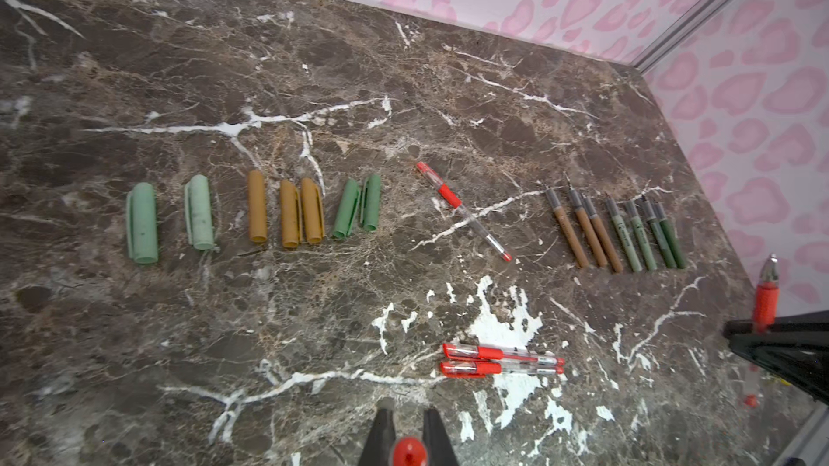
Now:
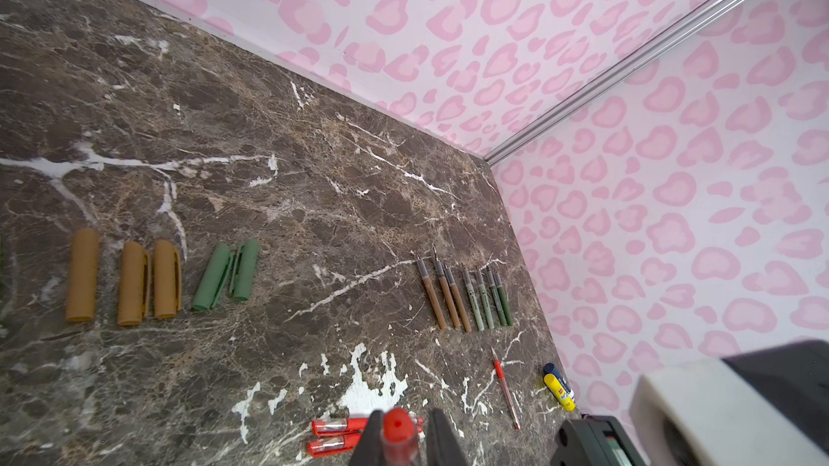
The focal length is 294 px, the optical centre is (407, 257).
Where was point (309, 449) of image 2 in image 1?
[442, 369]
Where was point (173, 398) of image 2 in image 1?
[327, 308]
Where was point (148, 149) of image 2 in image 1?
[288, 105]
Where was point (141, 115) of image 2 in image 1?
[280, 78]
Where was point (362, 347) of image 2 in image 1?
[488, 280]
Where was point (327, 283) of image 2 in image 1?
[447, 215]
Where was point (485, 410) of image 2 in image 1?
[648, 365]
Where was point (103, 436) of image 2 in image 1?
[283, 330]
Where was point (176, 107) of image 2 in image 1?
[304, 67]
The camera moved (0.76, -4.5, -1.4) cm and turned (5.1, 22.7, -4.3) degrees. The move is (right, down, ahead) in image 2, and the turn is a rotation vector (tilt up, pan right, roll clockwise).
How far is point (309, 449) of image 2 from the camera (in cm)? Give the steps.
In image 1: (442, 369)
Lens distortion: small, but non-square pixels can throw off triangulation
Estimated depth ≈ 26.6 cm
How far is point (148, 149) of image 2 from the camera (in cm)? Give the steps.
In image 1: (288, 105)
Lens distortion: small, but non-square pixels can throw off triangulation
Estimated depth ≈ 26.2 cm
